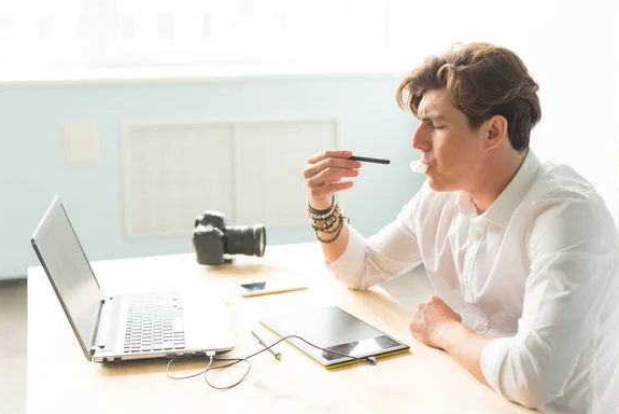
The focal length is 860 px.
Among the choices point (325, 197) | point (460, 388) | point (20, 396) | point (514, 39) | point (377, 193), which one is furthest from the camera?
point (377, 193)

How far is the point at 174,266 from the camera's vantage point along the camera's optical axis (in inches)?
82.1

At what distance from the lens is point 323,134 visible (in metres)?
4.10

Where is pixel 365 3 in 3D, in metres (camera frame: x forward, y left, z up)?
(4.37, -0.28, 1.03)

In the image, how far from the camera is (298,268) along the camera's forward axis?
2064mm

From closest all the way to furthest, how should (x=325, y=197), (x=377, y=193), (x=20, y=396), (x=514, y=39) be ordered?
(x=325, y=197) < (x=20, y=396) < (x=514, y=39) < (x=377, y=193)

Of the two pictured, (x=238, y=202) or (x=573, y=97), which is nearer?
(x=573, y=97)

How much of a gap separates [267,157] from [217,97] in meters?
0.36

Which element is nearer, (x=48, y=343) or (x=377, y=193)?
(x=48, y=343)

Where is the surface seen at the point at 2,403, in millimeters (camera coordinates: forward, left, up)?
(2861, 1022, -655)

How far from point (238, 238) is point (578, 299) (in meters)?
0.91

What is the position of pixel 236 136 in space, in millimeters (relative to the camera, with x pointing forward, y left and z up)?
(3960, 337, 325)

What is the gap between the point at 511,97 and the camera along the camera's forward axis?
1588 millimetres

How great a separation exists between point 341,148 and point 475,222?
2.39 metres

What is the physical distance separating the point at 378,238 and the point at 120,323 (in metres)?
0.65

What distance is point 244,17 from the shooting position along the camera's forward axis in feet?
13.7

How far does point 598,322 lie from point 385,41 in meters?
3.14

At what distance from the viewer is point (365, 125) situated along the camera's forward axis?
413 cm

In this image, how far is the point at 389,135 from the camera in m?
4.18

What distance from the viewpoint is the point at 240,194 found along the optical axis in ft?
13.2

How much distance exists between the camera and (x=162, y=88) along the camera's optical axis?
12.7ft

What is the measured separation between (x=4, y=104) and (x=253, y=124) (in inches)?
43.0

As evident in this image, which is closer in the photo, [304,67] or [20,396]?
[20,396]
